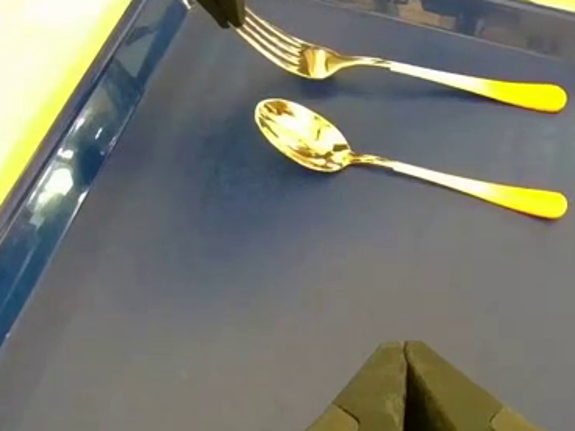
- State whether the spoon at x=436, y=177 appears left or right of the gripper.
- Right, I think.
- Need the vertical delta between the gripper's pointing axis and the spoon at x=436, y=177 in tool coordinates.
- Shift 0.5 inches up to line up.
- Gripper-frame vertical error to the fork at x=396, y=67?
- Should be 2.7 inches up.
